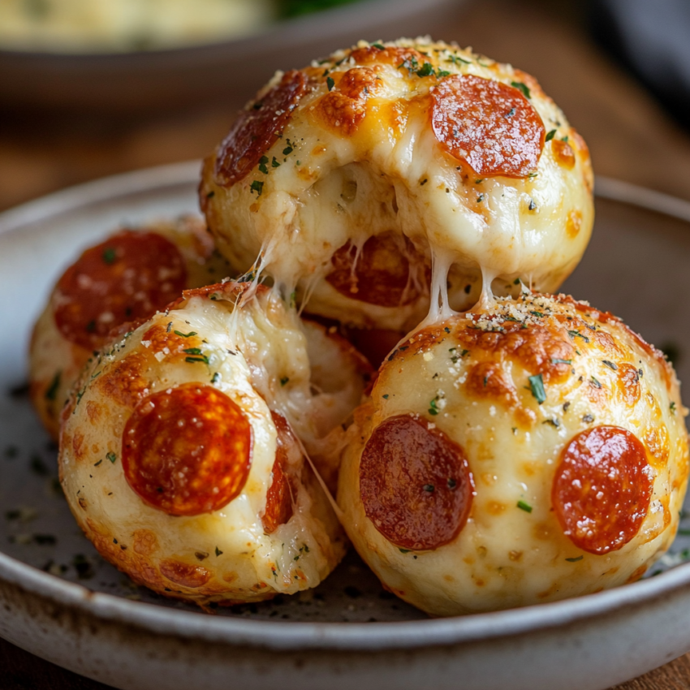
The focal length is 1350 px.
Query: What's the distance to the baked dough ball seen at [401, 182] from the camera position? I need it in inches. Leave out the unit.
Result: 8.8
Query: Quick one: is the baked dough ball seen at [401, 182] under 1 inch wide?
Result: No
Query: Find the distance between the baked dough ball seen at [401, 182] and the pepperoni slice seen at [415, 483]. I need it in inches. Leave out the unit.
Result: 2.0
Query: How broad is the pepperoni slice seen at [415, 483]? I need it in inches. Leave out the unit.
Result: 0.8
